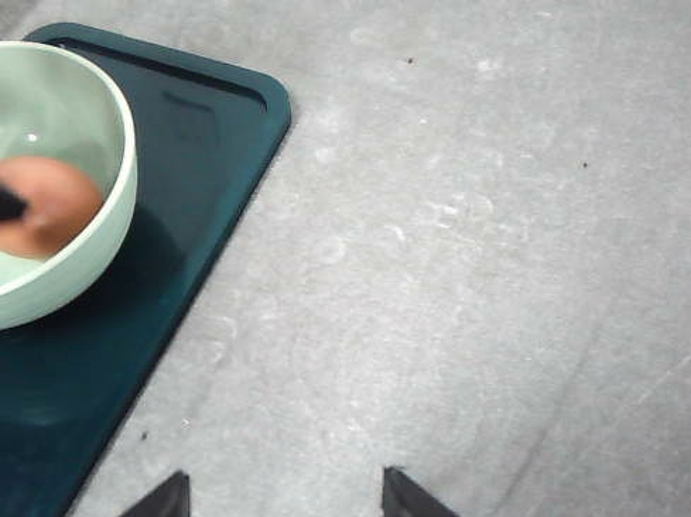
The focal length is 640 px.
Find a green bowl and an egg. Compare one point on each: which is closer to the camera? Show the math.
Green bowl: pixel (27, 99), depth ≈ 28.8 cm
Egg: pixel (62, 197), depth ≈ 26.0 cm
Depths: 26.0 < 28.8
Closer to the camera: egg
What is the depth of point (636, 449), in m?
0.244
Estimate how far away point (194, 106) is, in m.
0.332
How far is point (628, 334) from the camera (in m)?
0.265
